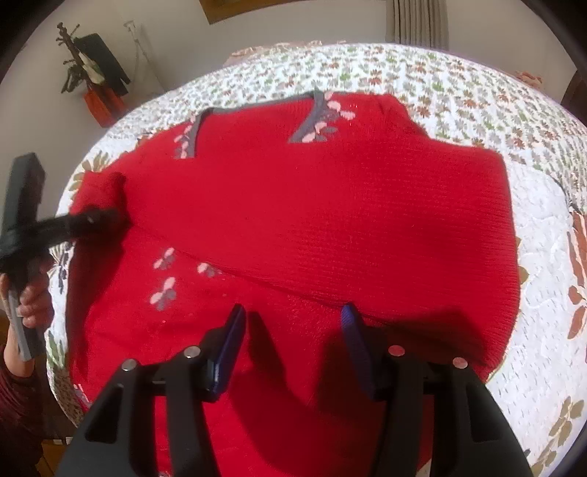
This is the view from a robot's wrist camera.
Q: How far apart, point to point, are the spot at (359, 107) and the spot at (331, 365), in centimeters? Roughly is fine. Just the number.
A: 20
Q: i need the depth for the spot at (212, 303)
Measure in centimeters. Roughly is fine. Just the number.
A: 15
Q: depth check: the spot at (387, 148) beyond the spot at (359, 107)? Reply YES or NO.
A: NO.
